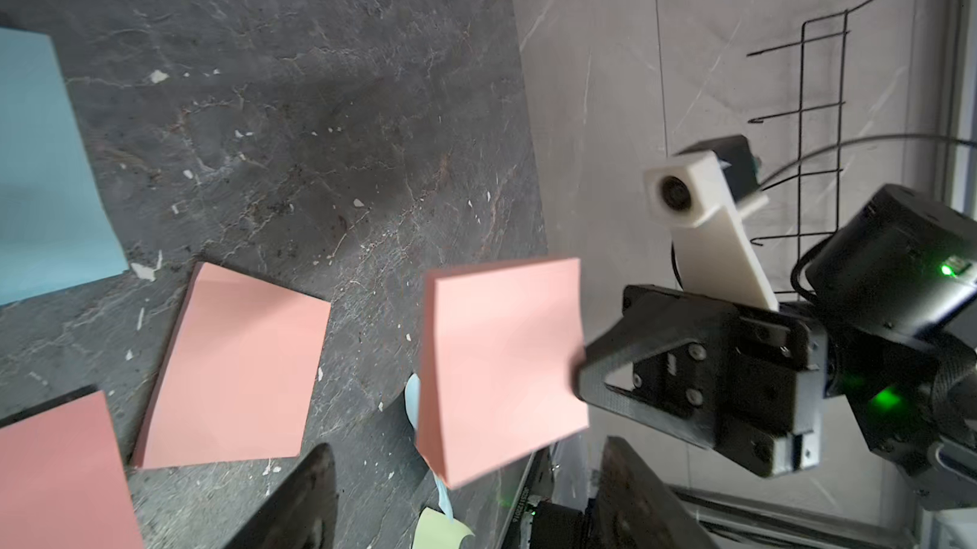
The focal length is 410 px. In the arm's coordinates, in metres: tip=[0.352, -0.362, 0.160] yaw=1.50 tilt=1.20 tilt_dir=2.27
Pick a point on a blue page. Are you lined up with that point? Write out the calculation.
Blue page: pixel (2, 232)
Spot straight below the gripper: (164, 418)
Gap right in the image ≈ -0.057 m
Gap up in the image ≈ 0.056 m
Image right, in the arm's axes = (cos(yaw), sin(yaw)) = (cos(1.50), sin(1.50)) = (0.071, 0.997)
Image up, in the arm's axes = (-sin(yaw), cos(yaw)) = (-0.997, 0.071)
Move = gap right * image right + gap up * image up = -0.057 * (0.071, 0.997) + 0.056 * (-0.997, 0.071) = (-0.060, -0.053) m
Target = tip + move = (0.352, -0.362) + (-0.060, -0.053) = (0.292, -0.415) m
Length of the move = sqrt((-0.060)^2 + (-0.053)^2) = 0.080 m
Lined up (within 0.02 m)? 0.080 >= 0.02, so no
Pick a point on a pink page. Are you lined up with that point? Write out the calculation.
Pink page: pixel (235, 383)
Spot straight below the gripper: (164, 418)
Gap right in the image ≈ 0.026 m
Gap up in the image ≈ 0.010 m
Image right, in the arm's axes = (cos(yaw), sin(yaw)) = (cos(1.50), sin(1.50)) = (0.071, 0.997)
Image up, in the arm's axes = (-sin(yaw), cos(yaw)) = (-0.997, 0.071)
Move = gap right * image right + gap up * image up = 0.026 * (0.071, 0.997) + 0.010 * (-0.997, 0.071) = (-0.008, 0.027) m
Target = tip + move = (0.352, -0.362) + (-0.008, 0.027) = (0.344, -0.335) m
Length of the move = sqrt((-0.008)^2 + 0.027^2) = 0.028 m
Lined up (within 0.02 m)? 0.028 >= 0.02, so no
